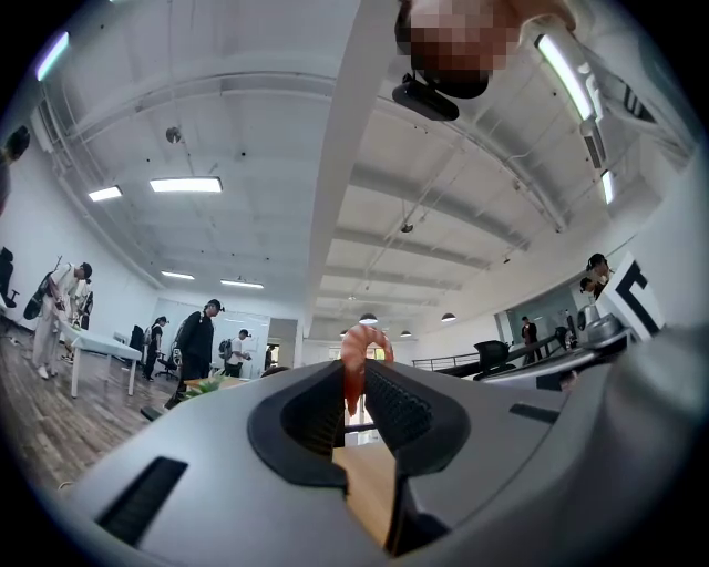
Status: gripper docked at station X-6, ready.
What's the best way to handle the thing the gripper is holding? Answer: Keep a gentle, steady grip on the curled shrimp-like piece so it isn't crushed or dropped.
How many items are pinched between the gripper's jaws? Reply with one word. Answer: One
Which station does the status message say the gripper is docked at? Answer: The gripper is docked at station X-6.
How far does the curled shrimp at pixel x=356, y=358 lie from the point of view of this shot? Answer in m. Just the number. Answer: 0.10
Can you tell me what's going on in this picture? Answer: A fisheye view from a gripper shows its dark jaws holding a pinkish-orange curled object in a big white room where several people in caps stand near tables.
